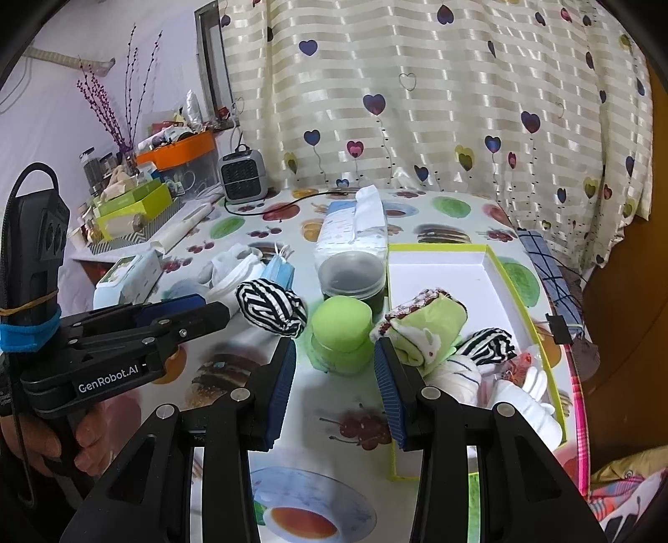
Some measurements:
In the actual world, point (444, 358) is how far from point (436, 269)?
1: 179 mm
2: 107 mm
3: 64 mm
Answer: 1: 179 mm
So how far away from us is point (157, 377) in this picture?
1: 44 mm
2: 412 mm
3: 92 mm
4: 195 mm
Answer: 3: 92 mm
Depth comparison between point (436, 269) and point (444, 358): which is farther?
1: point (436, 269)
2: point (444, 358)
Answer: 1: point (436, 269)
Now determine: point (377, 100) or point (183, 369), which is farther from the camera?
1: point (377, 100)
2: point (183, 369)
Answer: 1: point (377, 100)
